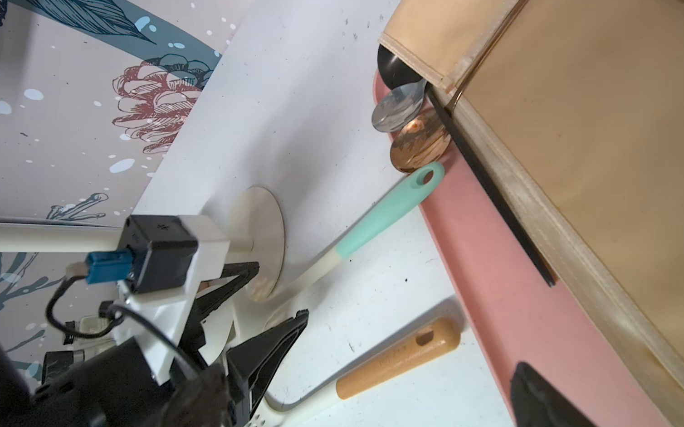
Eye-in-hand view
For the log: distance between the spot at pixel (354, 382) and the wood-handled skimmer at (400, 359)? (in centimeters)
5.4 cm

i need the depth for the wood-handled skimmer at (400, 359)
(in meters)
0.223 m

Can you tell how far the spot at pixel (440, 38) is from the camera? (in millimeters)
215 mm

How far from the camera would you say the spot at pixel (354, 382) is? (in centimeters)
25.5 cm

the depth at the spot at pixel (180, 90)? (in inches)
24.3 in

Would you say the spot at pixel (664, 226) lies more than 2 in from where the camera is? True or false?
true

